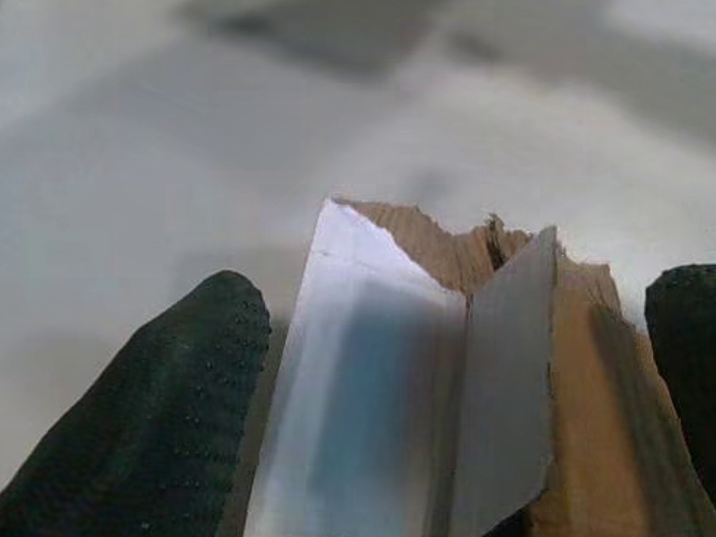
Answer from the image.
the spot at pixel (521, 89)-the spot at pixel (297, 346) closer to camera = the spot at pixel (297, 346)
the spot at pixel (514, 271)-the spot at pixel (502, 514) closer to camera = the spot at pixel (502, 514)
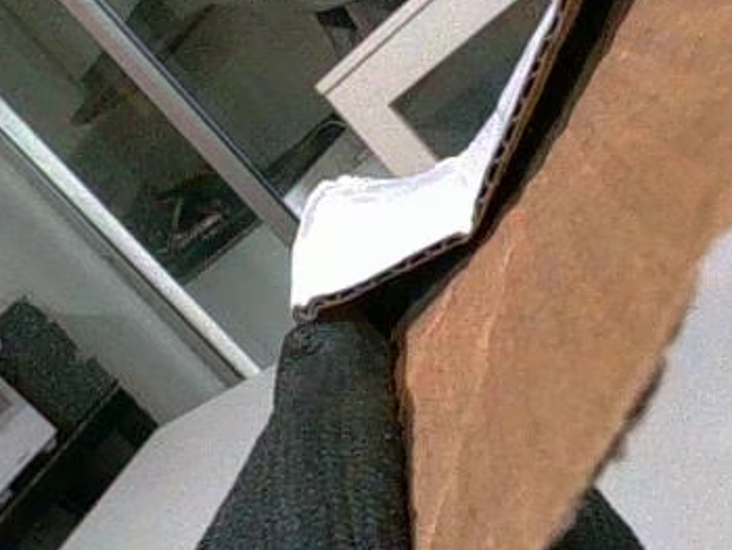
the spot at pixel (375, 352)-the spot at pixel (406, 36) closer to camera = the spot at pixel (375, 352)
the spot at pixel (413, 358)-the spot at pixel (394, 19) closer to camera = the spot at pixel (413, 358)
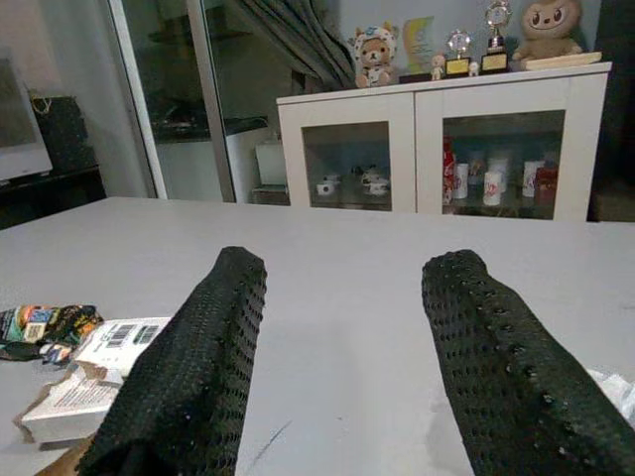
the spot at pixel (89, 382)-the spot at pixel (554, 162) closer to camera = the spot at pixel (89, 382)
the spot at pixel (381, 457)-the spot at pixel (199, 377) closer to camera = the spot at pixel (199, 377)
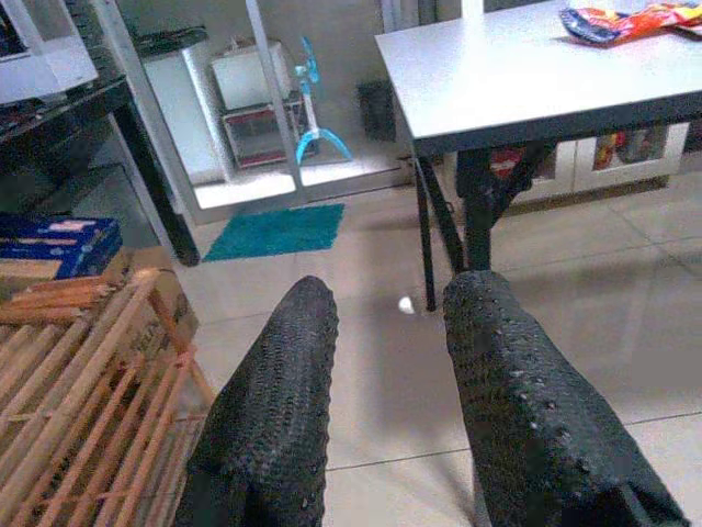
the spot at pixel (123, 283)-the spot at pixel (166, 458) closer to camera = the spot at pixel (123, 283)
